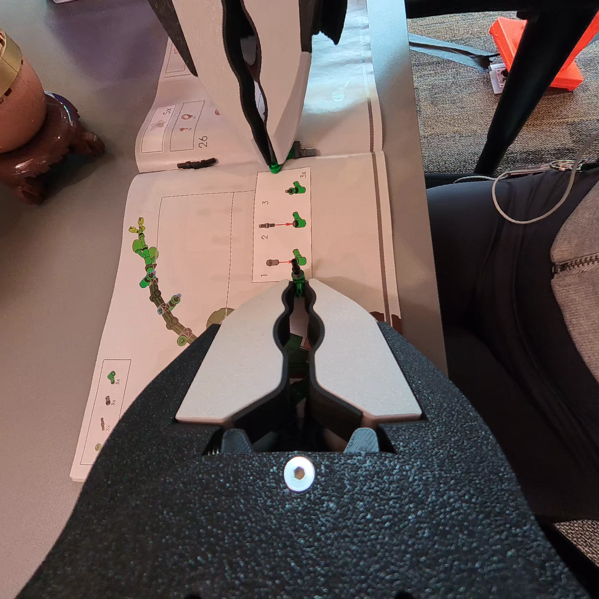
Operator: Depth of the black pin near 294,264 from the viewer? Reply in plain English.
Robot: The estimated depth of the black pin near 294,264 from the camera is 13.8 cm.
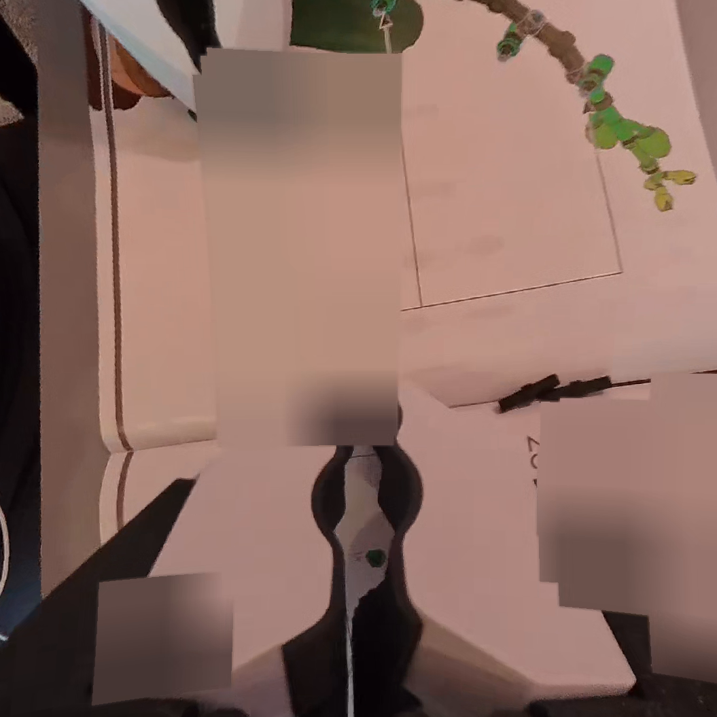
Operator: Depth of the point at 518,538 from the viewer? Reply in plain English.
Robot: The estimated depth of the point at 518,538 from the camera is 7.9 cm.
